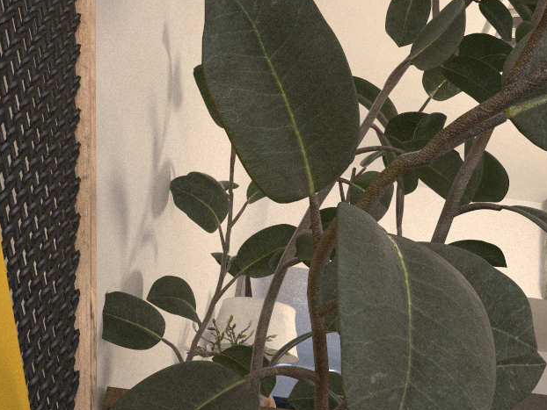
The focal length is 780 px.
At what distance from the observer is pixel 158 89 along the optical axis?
1.76m

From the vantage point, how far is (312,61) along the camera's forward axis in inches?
21.8

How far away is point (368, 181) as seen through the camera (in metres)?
1.28

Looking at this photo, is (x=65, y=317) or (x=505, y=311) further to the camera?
(x=65, y=317)

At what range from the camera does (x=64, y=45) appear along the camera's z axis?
0.84m

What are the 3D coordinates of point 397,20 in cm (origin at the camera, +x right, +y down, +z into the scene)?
(24, -36, 151)

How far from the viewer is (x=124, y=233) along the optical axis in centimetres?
161

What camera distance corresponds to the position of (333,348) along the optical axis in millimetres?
9037

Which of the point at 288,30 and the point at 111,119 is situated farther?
the point at 111,119

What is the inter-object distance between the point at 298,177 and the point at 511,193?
5941 millimetres

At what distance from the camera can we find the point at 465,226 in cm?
623

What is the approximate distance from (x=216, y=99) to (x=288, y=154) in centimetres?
7

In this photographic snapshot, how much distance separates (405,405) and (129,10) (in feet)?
3.90

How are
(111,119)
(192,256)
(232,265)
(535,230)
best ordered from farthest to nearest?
(535,230), (192,256), (232,265), (111,119)

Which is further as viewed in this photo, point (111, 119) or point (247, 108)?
point (111, 119)

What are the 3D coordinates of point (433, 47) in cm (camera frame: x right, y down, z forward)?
(26, -25, 124)

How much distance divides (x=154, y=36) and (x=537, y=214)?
1043mm

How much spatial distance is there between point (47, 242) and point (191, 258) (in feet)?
6.11

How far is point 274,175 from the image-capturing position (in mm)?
573

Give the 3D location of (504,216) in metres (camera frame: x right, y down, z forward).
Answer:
(1.89, 0.09, 6.26)

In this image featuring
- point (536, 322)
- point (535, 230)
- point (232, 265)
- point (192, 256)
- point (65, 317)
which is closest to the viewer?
point (65, 317)

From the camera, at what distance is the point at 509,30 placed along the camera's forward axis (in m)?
1.36

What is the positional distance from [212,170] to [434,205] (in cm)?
384
